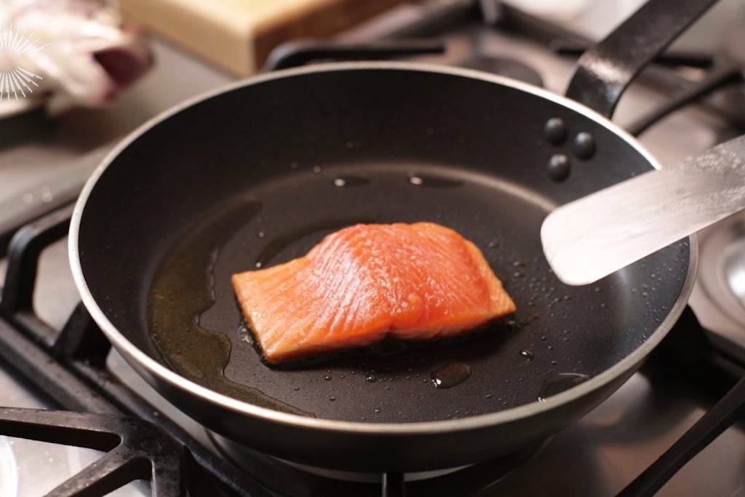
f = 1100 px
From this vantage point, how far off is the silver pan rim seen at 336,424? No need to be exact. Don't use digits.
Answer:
Four hundred eight millimetres
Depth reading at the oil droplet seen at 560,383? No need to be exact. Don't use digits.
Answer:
Four hundred ninety-nine millimetres
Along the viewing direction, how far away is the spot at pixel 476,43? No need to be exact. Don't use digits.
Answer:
Seven hundred sixty-eight millimetres
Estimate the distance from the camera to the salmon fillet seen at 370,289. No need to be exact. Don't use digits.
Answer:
Five hundred sixteen millimetres
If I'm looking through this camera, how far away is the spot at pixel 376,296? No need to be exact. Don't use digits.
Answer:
Five hundred twelve millimetres
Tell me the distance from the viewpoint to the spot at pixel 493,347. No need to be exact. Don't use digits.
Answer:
Five hundred nineteen millimetres
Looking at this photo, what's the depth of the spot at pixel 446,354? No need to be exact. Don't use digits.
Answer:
Five hundred fourteen millimetres
